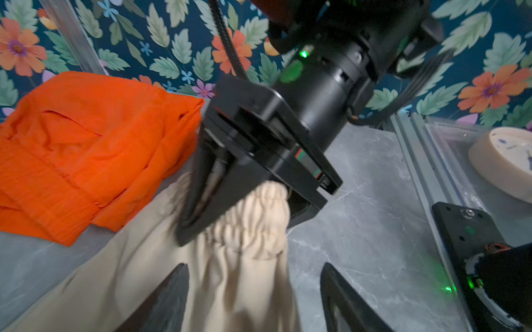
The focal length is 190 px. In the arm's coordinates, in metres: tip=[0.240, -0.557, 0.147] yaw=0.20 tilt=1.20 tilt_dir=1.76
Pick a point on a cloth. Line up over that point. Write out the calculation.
Cloth: pixel (87, 113)
Where the gripper would land: (250, 311)
Offset right in the picture: about -0.277 m
Offset up in the picture: about 0.254 m
Picture right, in the arm's axes = (cos(yaw), sin(yaw)) = (cos(0.20), sin(0.20)) = (0.980, 0.199)
Picture up, in the arm's axes = (-sin(yaw), cos(yaw)) = (-0.199, 0.980)
Move = offset right * picture right + offset up * picture up = -0.277 * (0.980, 0.199) + 0.254 * (-0.199, 0.980) = (-0.322, 0.194) m
Target = tip + move = (0.240, -0.557) + (-0.322, 0.194) = (-0.082, -0.363) m
Distance to move = sqrt((-0.322)^2 + 0.194^2) = 0.376 m
Already lined up (within 0.02 m)? 0.376 >= 0.02, so no
